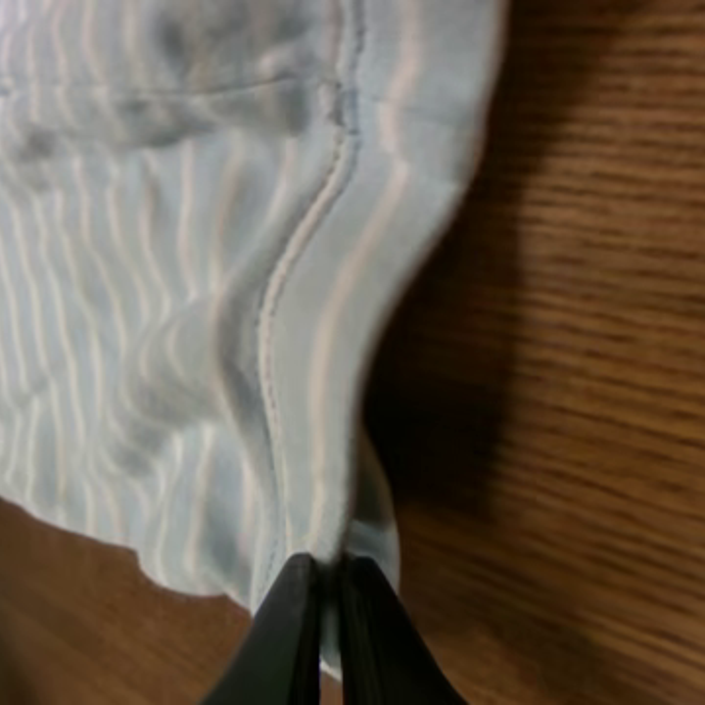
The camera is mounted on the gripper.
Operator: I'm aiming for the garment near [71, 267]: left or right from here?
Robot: The garment near [71, 267]? left.
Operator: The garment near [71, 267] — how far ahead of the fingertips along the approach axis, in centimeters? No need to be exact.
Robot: 6 cm along the approach axis.
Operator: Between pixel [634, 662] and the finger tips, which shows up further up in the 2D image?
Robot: The finger tips are further up in the 2D image.
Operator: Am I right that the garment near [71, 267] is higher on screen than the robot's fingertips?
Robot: Yes.
